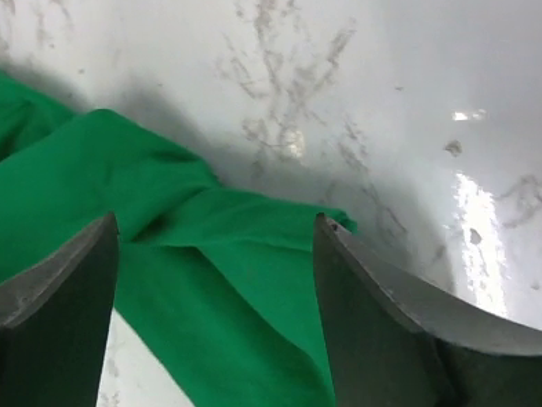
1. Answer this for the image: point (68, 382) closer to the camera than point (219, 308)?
yes
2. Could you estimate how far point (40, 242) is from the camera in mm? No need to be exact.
approx. 292 millimeters
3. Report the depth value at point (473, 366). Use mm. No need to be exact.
approx. 59 millimeters
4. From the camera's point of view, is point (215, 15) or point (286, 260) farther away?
point (215, 15)
